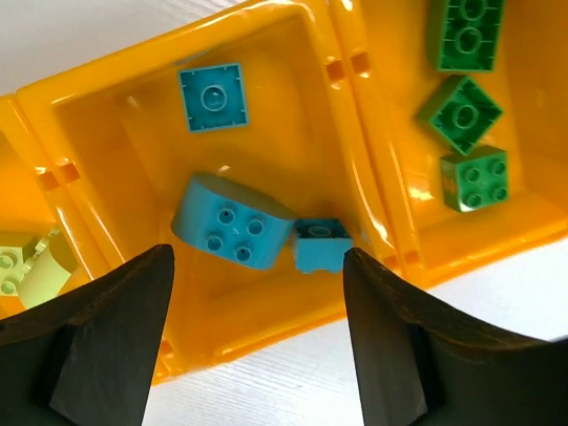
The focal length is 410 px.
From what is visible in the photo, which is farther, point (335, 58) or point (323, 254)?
point (323, 254)

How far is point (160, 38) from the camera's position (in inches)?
5.79

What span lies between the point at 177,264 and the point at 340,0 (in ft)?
0.523

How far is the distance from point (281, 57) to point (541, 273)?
23.9cm

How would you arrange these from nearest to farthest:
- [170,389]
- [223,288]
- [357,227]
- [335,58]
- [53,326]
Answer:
[53,326] < [335,58] < [357,227] < [223,288] < [170,389]

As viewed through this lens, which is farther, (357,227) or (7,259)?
(7,259)

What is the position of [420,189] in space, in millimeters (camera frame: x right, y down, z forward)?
(85, -15, 259)

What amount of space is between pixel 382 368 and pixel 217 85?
15.8 centimetres

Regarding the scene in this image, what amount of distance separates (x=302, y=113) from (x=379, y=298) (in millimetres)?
157

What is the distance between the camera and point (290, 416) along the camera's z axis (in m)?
0.313

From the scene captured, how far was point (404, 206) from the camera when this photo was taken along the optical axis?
0.180m

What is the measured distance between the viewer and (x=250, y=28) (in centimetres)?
15.1

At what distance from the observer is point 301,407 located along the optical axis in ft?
1.021

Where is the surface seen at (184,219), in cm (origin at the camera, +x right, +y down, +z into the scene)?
(-5.3, 0.4, 21.6)

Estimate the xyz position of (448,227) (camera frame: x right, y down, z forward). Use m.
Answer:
(0.103, 0.009, 0.260)

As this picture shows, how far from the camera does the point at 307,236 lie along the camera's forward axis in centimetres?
23.9

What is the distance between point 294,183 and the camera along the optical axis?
0.248 meters

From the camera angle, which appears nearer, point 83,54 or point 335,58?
point 335,58

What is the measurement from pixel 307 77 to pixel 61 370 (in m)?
0.143

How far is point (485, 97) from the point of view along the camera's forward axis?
22.3cm

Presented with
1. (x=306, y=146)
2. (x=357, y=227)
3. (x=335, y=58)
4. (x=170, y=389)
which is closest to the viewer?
(x=335, y=58)

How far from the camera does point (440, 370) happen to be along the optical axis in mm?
64

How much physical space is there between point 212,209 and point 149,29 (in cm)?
10.2
